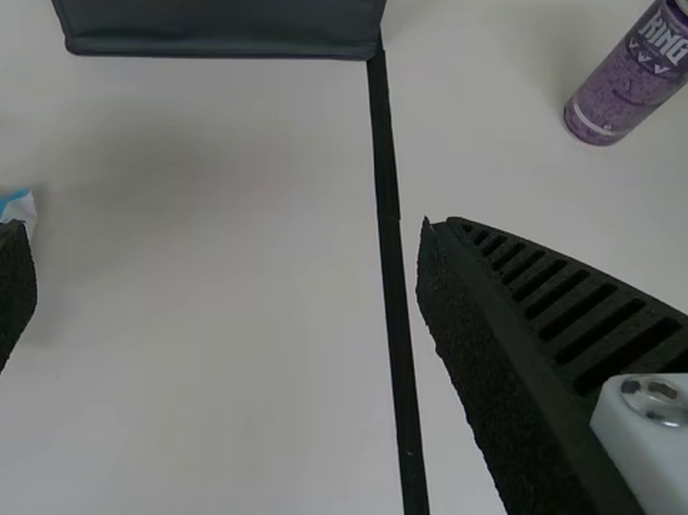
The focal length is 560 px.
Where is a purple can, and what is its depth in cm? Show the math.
Pixel: (675, 39)
Edge pixels: (627, 36), (681, 85)
Span in the image = sqrt((681 - 627)**2 + (85 - 36)**2) = 73 px
True span ~ 5.3 cm
Depth = focal length * true span / span in the image = 560 * 5.3 / 73 = 40.7 cm
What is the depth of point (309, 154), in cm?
49.4
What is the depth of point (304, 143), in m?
0.499
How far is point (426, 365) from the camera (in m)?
0.418
